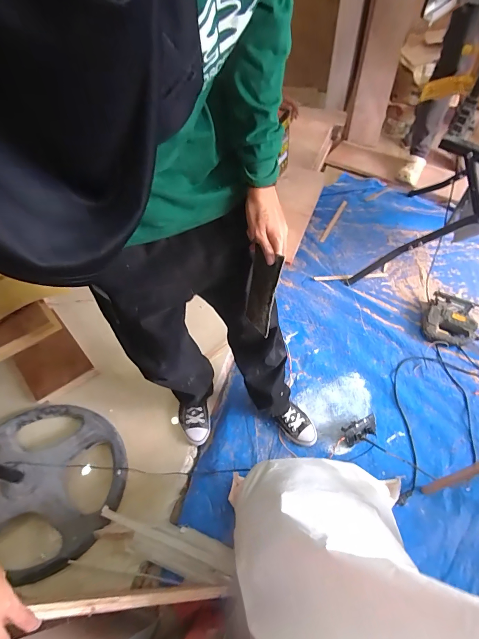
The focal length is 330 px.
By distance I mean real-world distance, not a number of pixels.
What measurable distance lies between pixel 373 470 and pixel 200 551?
0.556 m

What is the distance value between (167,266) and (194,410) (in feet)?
1.930

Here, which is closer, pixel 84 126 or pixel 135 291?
pixel 84 126

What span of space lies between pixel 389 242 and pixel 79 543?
1.679m

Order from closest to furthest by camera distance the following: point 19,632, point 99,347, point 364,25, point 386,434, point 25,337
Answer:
point 19,632
point 25,337
point 386,434
point 99,347
point 364,25

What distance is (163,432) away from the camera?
1.077 meters

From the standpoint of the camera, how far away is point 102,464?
3.171ft

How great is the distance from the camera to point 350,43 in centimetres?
196.6

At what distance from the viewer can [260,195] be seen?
0.545 m

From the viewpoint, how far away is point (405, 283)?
1421 millimetres

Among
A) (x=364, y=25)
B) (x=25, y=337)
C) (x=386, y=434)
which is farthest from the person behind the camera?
(x=364, y=25)

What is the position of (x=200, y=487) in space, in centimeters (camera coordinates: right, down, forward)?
(-11.6, 52.6, 96.7)

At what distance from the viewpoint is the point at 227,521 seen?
0.889 metres

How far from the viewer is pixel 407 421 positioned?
1023mm

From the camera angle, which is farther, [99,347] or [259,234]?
[99,347]

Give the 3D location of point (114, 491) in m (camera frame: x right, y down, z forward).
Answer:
(-0.358, 0.507, 0.932)

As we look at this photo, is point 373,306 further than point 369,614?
Yes

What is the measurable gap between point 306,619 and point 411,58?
8.452 feet

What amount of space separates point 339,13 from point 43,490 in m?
2.525

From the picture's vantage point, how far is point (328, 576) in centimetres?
46.0

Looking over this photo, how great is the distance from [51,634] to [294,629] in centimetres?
36.2

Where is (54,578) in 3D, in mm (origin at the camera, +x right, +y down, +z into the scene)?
(-458, 651, 786)

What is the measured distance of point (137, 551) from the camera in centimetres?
82.0
